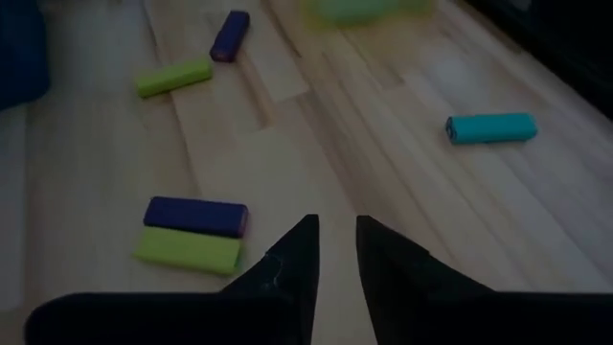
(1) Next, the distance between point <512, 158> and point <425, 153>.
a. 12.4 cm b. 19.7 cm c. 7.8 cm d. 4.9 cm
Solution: c.
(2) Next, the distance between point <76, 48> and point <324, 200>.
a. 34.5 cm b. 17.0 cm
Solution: a.
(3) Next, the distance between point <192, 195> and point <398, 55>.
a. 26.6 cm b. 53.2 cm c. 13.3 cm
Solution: a.
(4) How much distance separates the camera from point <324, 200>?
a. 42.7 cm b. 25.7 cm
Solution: b.
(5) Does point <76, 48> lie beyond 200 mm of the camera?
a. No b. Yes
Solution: b.
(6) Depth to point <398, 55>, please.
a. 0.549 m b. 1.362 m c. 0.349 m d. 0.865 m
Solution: c.
